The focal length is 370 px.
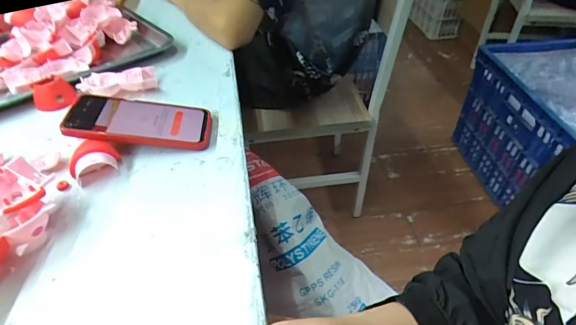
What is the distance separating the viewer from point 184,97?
0.55 metres

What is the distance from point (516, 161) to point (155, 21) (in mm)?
1108

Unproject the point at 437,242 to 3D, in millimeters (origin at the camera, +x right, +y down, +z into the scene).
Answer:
(481, 255, 1203)

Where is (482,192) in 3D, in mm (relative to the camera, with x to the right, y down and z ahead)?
(692, 107, 1332)

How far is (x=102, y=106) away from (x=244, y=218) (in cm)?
23.8

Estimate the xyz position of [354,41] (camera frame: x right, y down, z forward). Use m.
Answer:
(0.155, -0.281, 0.871)

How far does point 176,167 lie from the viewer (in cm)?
43.5

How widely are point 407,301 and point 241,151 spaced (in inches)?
9.74

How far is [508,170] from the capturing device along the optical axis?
121.7 cm

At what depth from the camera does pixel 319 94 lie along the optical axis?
990mm

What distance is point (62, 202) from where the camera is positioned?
1.296ft

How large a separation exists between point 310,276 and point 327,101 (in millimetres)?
462

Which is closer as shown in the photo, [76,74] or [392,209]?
[76,74]

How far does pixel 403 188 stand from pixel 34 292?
1.21 m

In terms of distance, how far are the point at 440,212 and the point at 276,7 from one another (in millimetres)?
926

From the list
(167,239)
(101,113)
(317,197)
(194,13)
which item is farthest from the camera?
(317,197)

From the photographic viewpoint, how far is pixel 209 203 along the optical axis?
0.40 m

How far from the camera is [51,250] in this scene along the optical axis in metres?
0.35

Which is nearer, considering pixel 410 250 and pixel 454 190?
pixel 410 250

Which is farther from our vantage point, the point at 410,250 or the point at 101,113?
the point at 410,250

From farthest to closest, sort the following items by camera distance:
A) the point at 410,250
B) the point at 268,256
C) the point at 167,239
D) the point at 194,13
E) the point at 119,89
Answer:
the point at 410,250 > the point at 268,256 > the point at 194,13 > the point at 119,89 > the point at 167,239

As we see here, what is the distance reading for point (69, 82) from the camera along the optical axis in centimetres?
54.1

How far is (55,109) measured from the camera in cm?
52.1
